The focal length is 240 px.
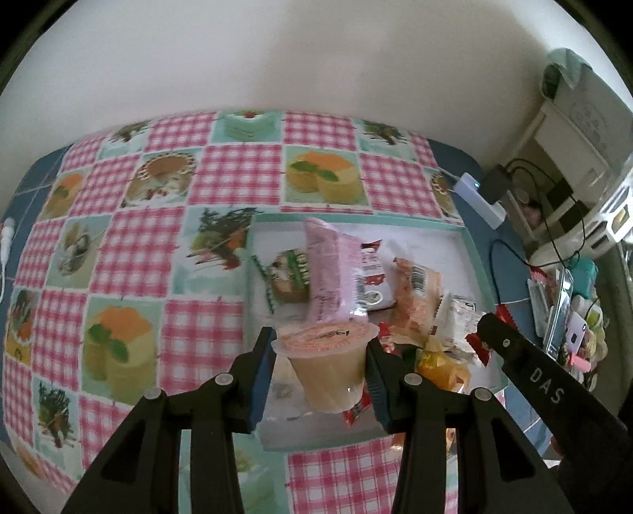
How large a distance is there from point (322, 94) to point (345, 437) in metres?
0.524

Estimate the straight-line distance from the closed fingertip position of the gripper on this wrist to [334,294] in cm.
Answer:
6.4

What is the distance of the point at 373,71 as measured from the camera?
1.070 feet

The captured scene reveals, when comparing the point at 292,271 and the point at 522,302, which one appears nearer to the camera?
the point at 292,271

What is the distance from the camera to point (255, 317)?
22.5 cm

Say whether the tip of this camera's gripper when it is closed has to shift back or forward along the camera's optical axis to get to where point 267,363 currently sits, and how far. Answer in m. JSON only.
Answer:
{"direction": "back", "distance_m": 0.040}

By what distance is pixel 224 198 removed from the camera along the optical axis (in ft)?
0.947

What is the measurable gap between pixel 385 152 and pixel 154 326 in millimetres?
431

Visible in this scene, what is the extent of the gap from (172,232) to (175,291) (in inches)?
3.06

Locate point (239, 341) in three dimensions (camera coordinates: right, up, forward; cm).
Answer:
(-7.3, -6.7, 22.0)

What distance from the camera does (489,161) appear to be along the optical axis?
491 millimetres

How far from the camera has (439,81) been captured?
1.068 ft

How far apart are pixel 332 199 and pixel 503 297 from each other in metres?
0.309

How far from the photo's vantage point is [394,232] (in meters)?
0.302

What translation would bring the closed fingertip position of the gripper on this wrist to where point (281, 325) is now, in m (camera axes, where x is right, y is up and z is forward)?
(-0.031, -0.015, 0.091)

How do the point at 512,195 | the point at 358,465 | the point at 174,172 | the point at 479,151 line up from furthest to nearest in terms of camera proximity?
1. the point at 479,151
2. the point at 512,195
3. the point at 174,172
4. the point at 358,465

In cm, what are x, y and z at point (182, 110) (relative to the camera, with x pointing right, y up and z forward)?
(-26.5, 32.3, 35.4)

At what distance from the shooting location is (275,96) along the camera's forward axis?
36.7 centimetres

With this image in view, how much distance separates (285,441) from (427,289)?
0.672 feet

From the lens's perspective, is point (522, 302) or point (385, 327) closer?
point (385, 327)

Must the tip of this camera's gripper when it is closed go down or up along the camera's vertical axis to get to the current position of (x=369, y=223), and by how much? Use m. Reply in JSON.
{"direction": "up", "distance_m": 0.093}

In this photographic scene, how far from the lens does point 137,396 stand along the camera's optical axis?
0.172m

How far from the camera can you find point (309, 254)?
0.216 meters

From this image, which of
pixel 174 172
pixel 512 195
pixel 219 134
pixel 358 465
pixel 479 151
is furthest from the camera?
pixel 479 151

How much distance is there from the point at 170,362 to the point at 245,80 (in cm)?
45.8

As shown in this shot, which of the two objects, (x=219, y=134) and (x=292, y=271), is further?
(x=219, y=134)

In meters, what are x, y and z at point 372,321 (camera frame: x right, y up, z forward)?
(0.059, -0.051, 0.243)
